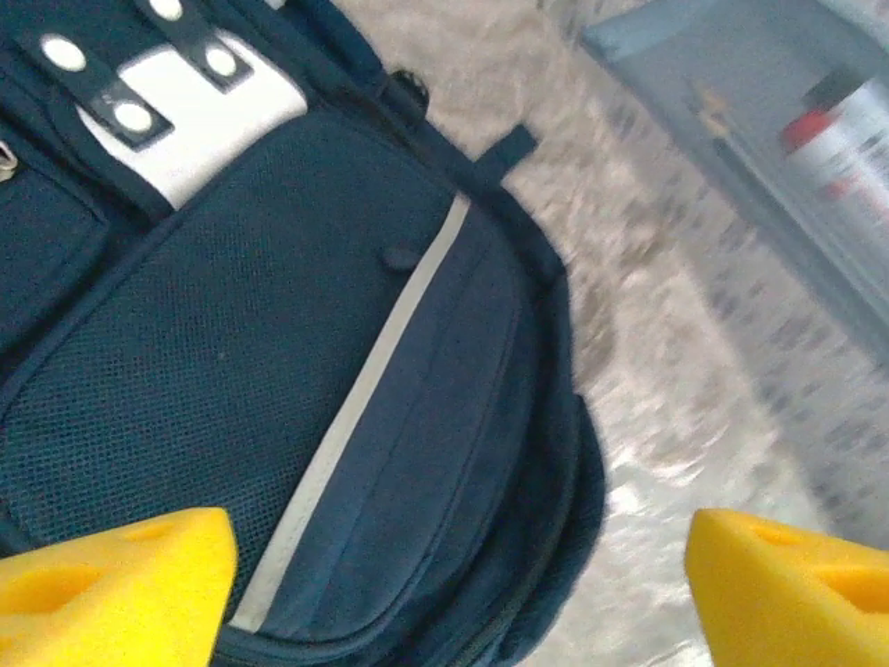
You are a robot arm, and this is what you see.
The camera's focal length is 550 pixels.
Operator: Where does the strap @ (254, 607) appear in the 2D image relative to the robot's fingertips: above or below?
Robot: The strap @ (254, 607) appears below the robot's fingertips in the 2D image.
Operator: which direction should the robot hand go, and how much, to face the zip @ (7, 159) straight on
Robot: Move the gripper 0.164 m left and 0.045 m up.
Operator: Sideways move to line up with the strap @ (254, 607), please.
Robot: Roughly 0.067 m left for the strap @ (254, 607).
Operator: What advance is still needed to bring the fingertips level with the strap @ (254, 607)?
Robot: 0.053 m.
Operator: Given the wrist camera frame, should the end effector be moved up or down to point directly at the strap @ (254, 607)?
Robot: It has to go down to point at the strap @ (254, 607).
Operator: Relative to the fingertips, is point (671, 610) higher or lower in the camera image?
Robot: In the camera image, point (671, 610) appears lower than the fingertips.
